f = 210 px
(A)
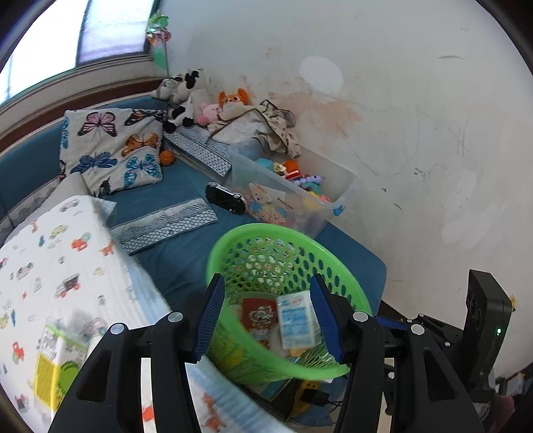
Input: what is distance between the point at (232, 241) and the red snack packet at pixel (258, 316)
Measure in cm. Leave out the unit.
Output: 16.0
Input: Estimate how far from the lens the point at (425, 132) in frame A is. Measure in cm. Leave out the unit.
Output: 49.0
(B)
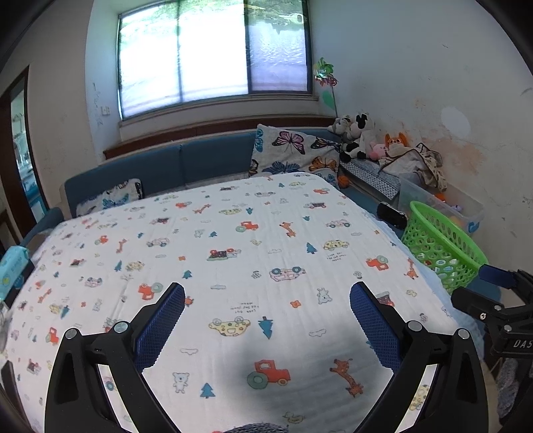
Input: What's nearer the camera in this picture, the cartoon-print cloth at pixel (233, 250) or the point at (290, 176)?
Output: cartoon-print cloth at pixel (233, 250)
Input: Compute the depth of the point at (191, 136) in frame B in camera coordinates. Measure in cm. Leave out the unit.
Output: 139.4
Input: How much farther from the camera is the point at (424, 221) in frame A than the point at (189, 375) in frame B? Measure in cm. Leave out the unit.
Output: 46.1
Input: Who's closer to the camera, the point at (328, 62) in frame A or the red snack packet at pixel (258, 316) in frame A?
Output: red snack packet at pixel (258, 316) in frame A
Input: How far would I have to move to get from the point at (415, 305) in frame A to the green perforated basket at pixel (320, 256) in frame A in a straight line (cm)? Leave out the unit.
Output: 85.3
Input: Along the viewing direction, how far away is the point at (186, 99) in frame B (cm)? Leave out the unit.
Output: 162.7
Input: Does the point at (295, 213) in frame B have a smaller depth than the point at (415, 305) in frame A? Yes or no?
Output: Yes.
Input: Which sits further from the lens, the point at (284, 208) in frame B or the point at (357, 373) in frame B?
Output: point at (284, 208) in frame B
